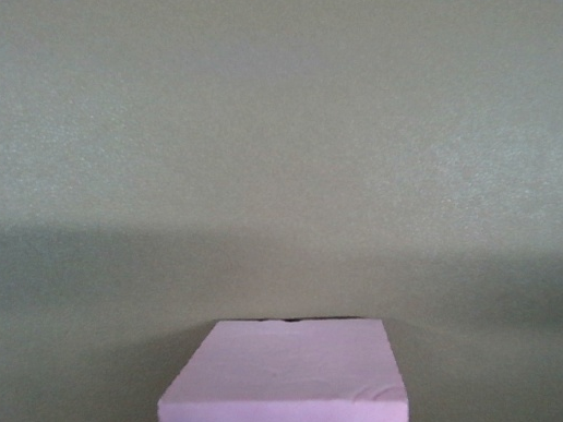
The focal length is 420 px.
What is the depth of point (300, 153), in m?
0.16
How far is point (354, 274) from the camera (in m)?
0.17
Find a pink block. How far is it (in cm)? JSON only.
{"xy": [287, 386], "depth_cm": 11.4}
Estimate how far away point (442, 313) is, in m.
0.17
